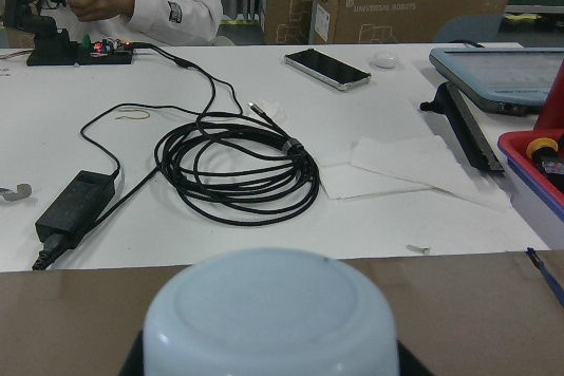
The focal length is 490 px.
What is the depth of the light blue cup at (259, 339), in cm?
11.7
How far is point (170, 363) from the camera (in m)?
0.110
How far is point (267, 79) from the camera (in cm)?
89.9
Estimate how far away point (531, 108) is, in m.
0.778
